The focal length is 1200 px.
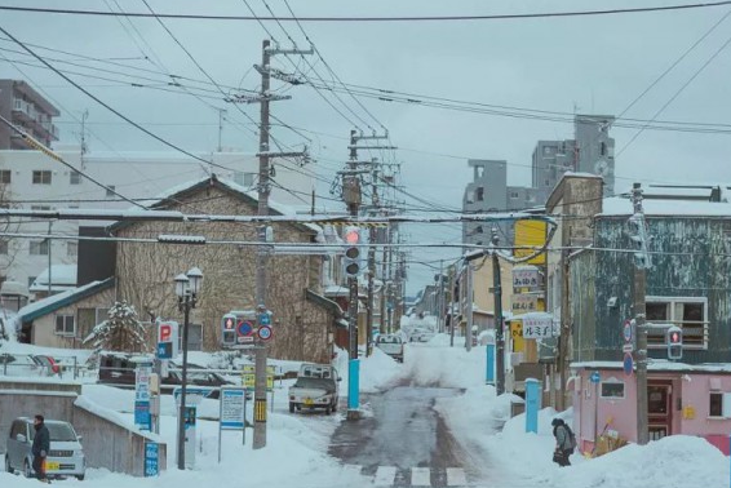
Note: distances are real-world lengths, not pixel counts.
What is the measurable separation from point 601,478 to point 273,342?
34883mm

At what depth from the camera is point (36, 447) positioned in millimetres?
29343

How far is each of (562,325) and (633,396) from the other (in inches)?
376

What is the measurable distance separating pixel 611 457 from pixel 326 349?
33.5m

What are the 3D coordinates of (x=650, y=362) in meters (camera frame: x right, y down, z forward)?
(9.80, 4.06, 40.78)

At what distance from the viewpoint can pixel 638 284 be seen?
33132mm

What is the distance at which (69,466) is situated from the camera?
1265 inches

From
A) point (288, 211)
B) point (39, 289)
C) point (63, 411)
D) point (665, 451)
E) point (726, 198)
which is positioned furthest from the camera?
point (39, 289)

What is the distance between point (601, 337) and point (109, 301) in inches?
1182

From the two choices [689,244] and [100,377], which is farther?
[100,377]

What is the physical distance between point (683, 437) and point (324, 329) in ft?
109

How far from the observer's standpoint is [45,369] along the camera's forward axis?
4296cm

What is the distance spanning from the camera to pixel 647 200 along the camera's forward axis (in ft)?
149

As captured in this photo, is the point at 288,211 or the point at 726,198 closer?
the point at 726,198

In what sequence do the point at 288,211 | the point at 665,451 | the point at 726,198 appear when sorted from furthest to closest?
1. the point at 288,211
2. the point at 726,198
3. the point at 665,451

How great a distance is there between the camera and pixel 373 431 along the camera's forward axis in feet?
151

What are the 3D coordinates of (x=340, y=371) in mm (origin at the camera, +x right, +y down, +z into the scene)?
(-1537, 7774, 73087)

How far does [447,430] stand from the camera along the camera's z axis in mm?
47239

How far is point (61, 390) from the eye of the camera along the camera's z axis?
3817 cm

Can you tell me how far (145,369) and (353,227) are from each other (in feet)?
24.2

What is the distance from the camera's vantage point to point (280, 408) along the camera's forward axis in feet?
175

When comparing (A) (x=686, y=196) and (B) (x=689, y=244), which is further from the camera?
(A) (x=686, y=196)

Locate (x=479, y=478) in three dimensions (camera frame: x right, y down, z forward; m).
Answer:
(3.23, 6.63, 33.62)
